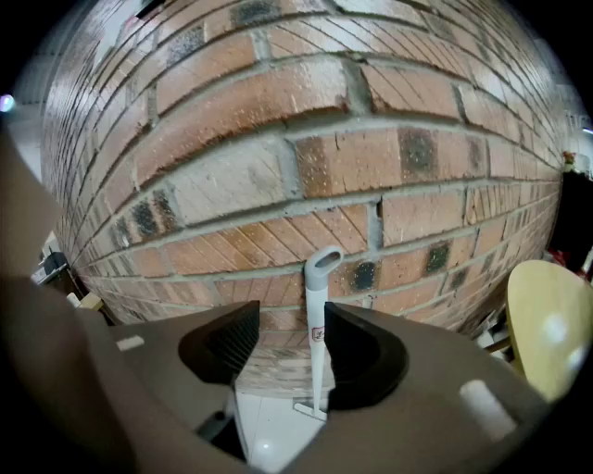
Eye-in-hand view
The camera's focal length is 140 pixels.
Q1. How far is point (420, 186) from me, looking through this camera?
A1. 99 mm

Q2. Distance between point (243, 205) and point (347, 172) please
A2. 90 mm

Q3. How far back from the lens is point (215, 176)?
A3. 104 mm

Q4. Could you estimate how far point (181, 209) is from the camera?
A4. 117 mm

Q5. From point (195, 141), how far is point (215, 176)?
A5. 38 mm

Q6. Please give distance of point (311, 280) from point (420, 186).
A6. 138 mm

Q7. Is point (311, 280) nearer the camera than point (347, 172) is? Return a boolean.
A7. false

Q8. How far away from the viewer does point (195, 141) sit?
A8. 92 mm

